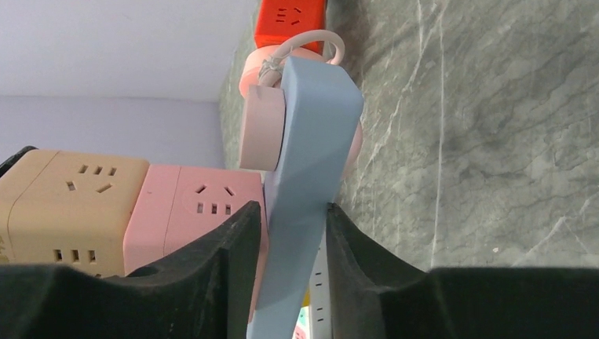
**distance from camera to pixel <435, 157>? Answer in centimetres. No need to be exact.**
Roughly 25 cm from the viewpoint.

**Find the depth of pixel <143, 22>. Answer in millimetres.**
That's 618 mm.

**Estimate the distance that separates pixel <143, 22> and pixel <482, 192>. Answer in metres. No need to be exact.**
Estimated: 0.64 m.

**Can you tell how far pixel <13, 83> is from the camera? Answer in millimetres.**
The camera is 739 mm from pixel <13, 83>.

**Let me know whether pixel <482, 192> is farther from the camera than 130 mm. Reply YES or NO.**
YES

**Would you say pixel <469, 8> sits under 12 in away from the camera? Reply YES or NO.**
YES

